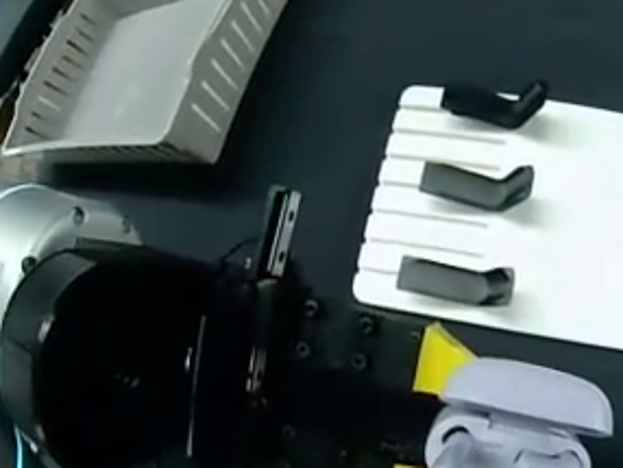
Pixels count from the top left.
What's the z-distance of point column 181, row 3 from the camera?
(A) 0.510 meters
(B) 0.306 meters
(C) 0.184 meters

A

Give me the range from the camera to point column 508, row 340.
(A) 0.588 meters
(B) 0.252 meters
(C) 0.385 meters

B

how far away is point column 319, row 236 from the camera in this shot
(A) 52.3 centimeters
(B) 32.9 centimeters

B

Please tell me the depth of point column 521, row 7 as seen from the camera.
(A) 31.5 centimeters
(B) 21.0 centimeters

A

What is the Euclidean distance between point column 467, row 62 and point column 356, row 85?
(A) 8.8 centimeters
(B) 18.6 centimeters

A

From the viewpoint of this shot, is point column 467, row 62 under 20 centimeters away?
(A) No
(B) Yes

A

